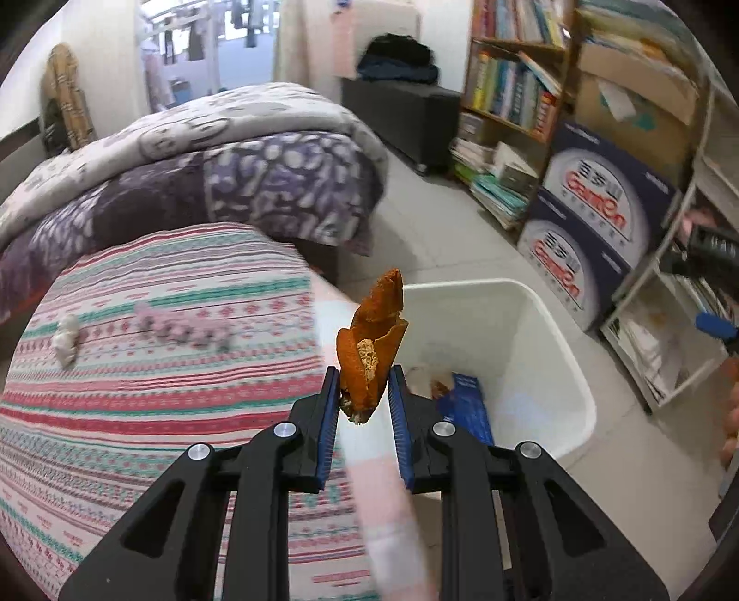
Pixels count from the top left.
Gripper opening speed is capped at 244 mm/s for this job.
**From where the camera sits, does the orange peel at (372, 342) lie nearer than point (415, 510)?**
Yes

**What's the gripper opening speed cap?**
244 mm/s

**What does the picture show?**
A black gripper holds a dried orange-brown piece, possibly peel, near a striped cloth-covered table and a white bin, with a bed, bookshelf and boxes behind.

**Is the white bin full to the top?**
No, it's mostly empty.

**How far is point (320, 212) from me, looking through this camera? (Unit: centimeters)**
43.9

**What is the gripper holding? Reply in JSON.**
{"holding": "dried orange-brown piece, possibly peel"}

